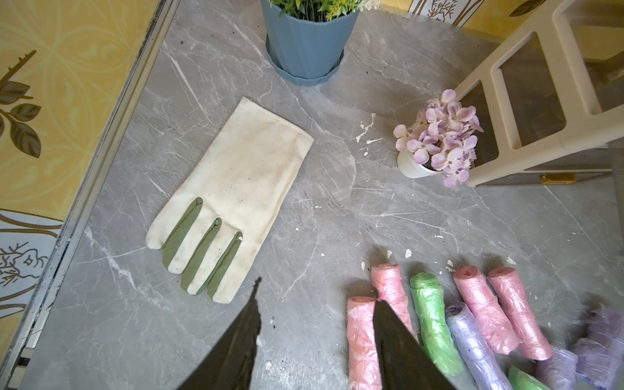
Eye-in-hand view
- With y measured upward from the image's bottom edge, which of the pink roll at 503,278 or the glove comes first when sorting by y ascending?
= the pink roll
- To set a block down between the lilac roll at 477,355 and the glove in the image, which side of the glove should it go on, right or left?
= right
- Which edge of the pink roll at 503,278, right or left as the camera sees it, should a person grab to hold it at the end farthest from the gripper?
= right
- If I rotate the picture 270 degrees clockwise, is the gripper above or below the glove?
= above
